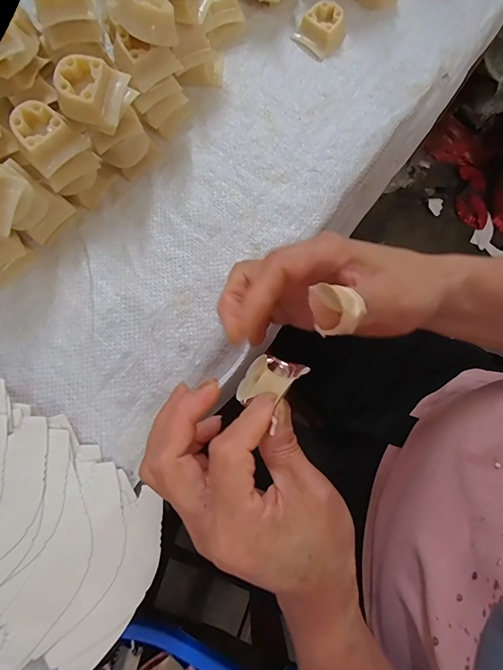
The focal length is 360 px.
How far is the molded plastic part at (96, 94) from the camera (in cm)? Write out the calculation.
Opposite edges: (53, 75), (122, 105)
Actual size ≈ 5.1 cm
Apparent size = √((122 − 53)² + (105 − 75)²) = 75 px
Depth = focal length × actual size / apparent size = 360 × 5.1 / 75 = 24.5 cm
